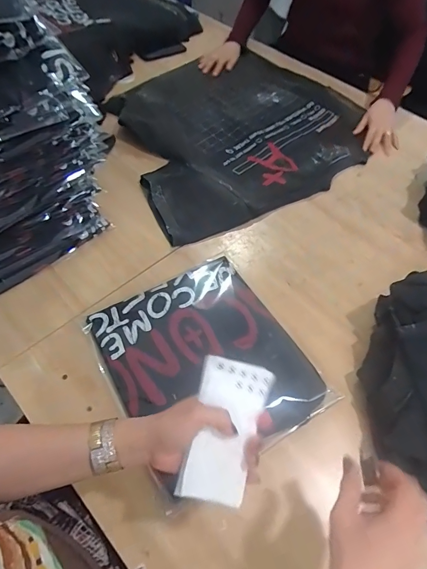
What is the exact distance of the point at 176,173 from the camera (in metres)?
0.84

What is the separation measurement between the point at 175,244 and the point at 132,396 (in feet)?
1.00

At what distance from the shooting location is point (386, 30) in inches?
41.74

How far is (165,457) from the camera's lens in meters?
0.37

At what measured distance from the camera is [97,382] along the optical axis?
0.56 metres

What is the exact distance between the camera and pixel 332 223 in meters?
0.77

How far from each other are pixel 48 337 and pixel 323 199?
24.18 inches

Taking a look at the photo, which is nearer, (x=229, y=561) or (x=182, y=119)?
(x=229, y=561)

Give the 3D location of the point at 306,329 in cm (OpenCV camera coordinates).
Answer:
(16.3, 7.8, 63.9)

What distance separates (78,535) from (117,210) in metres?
0.56

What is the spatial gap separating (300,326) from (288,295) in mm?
66

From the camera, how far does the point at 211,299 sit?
64.9 centimetres

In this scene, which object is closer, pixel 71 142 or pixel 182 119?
pixel 71 142

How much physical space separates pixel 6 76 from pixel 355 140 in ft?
2.56

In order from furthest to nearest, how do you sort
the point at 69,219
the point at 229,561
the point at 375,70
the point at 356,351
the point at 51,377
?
the point at 375,70
the point at 69,219
the point at 356,351
the point at 51,377
the point at 229,561

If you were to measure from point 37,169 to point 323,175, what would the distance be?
60.9 centimetres

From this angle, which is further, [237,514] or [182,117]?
[182,117]

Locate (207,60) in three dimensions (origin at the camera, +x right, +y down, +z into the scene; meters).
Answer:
(-0.018, -0.678, 1.111)

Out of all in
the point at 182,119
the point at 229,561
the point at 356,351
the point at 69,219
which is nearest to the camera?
the point at 229,561

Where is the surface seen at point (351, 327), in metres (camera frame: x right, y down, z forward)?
(0.240, 0.075, 0.640)

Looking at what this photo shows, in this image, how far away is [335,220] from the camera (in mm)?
773

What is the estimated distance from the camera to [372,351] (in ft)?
1.87

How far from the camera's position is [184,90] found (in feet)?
3.40
